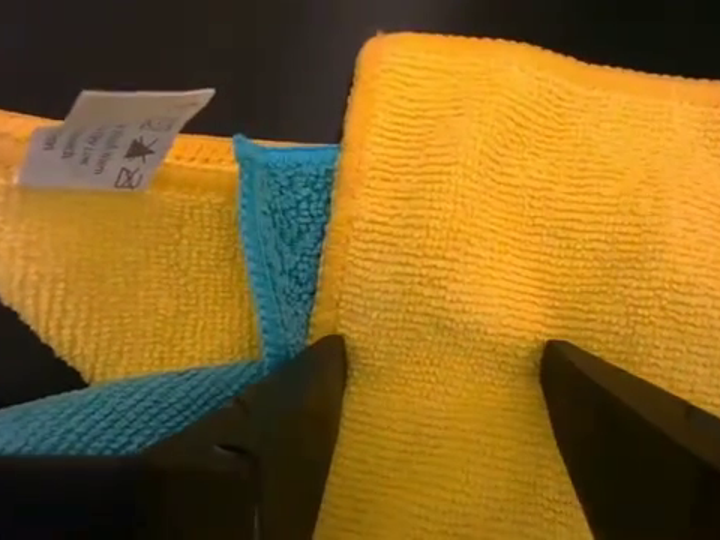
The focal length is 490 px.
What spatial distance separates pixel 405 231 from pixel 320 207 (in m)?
0.020

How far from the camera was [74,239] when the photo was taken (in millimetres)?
109

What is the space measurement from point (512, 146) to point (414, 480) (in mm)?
76

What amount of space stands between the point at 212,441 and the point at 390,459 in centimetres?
4.9

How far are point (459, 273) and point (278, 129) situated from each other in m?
0.057

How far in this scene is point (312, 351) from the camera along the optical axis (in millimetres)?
95

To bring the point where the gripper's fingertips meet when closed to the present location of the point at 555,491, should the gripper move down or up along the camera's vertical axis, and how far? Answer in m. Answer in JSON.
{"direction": "down", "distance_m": 0.028}

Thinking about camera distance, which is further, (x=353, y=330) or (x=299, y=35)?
(x=299, y=35)

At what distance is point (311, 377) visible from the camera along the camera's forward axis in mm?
83

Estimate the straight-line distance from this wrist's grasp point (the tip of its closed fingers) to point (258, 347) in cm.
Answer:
4.2

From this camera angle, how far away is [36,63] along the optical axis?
117mm

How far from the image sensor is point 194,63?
12.0 centimetres

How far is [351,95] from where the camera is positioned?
4.44 inches

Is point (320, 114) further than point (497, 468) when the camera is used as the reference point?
Yes

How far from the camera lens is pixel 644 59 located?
5.20 inches

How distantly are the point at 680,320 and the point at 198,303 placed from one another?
10.5 cm

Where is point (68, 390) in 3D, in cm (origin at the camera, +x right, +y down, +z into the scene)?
(-6.2, 2.6, 10.9)

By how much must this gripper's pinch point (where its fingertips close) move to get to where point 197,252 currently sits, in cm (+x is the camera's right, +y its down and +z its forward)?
(-5.6, -2.3, 0.3)

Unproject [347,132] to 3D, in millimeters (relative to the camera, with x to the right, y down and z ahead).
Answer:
(-3, -31, 110)

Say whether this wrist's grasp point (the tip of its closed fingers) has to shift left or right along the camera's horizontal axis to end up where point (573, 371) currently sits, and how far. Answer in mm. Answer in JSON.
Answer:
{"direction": "right", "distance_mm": 20}

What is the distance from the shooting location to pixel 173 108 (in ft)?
0.355

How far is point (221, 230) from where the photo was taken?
0.363ft

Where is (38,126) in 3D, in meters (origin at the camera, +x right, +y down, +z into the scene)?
(-0.068, -0.030, 0.108)

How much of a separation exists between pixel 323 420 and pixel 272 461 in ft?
0.078

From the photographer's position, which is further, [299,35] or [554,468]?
[299,35]
